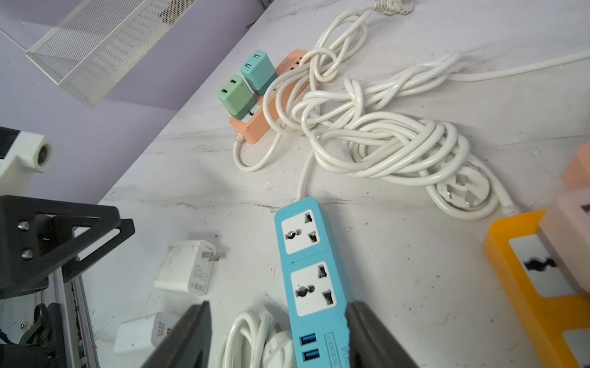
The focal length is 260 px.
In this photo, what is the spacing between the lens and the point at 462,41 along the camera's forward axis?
320 mm

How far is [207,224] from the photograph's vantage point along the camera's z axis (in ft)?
1.148

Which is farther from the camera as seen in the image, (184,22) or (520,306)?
(184,22)

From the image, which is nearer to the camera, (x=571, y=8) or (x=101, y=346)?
(x=571, y=8)

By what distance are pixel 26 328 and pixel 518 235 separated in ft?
2.137

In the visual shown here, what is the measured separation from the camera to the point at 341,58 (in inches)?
14.06

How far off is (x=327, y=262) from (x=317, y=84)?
0.866 ft

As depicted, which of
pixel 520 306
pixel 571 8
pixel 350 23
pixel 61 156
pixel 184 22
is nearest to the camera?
pixel 520 306

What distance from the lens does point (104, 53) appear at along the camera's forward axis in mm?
371

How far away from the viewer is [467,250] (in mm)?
219

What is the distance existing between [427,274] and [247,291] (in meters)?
0.171

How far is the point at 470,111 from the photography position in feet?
0.899

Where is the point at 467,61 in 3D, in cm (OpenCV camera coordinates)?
(19.5, -13.1, 30.4)

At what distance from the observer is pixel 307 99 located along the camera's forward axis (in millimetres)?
313

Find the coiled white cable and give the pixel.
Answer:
[253, 355]

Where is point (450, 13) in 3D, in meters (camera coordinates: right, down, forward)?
(0.205, -0.212, 0.351)

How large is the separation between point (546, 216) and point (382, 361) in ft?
0.504

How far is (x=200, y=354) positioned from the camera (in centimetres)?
8.8
